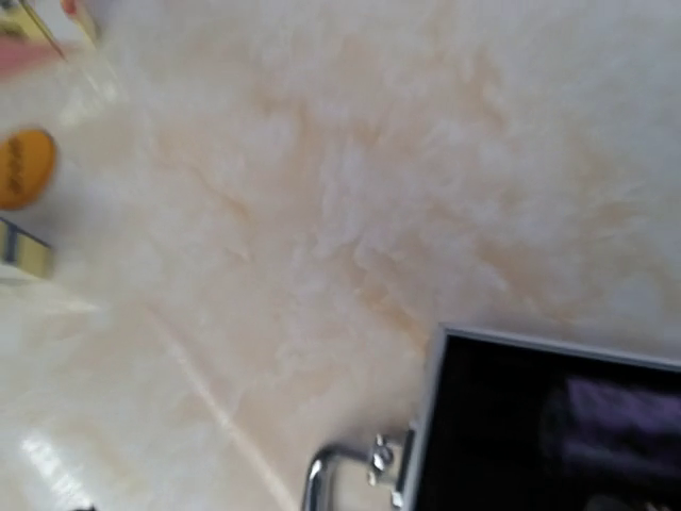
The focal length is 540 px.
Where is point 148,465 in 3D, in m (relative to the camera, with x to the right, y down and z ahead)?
(-0.084, 0.094, 0.227)

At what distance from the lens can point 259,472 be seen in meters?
0.223

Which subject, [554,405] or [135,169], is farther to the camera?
[135,169]

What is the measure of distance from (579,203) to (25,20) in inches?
12.08

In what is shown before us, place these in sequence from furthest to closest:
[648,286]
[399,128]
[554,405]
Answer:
[399,128], [648,286], [554,405]

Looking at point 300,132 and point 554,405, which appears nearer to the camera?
point 554,405

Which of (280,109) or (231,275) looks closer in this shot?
(231,275)

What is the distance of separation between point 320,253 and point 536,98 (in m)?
0.137

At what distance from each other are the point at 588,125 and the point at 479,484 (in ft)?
0.598

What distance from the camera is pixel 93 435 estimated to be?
0.233 meters

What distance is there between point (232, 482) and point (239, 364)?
0.170ft

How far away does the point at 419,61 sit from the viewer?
276mm

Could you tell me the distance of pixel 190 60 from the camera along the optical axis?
28.9cm

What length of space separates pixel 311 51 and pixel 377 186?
0.290 ft

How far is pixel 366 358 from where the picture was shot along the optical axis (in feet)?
0.767

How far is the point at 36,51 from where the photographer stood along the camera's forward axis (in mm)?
286

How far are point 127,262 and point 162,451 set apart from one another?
0.092 metres

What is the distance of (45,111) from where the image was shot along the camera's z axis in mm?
289

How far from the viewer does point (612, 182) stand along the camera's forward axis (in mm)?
248

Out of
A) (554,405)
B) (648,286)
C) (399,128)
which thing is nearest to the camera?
(554,405)

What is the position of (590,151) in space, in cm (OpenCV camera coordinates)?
(12.7, -5.2, 25.3)

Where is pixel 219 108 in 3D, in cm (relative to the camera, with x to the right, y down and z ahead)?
(-6.1, -7.8, 27.8)

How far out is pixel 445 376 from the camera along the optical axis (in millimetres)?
197
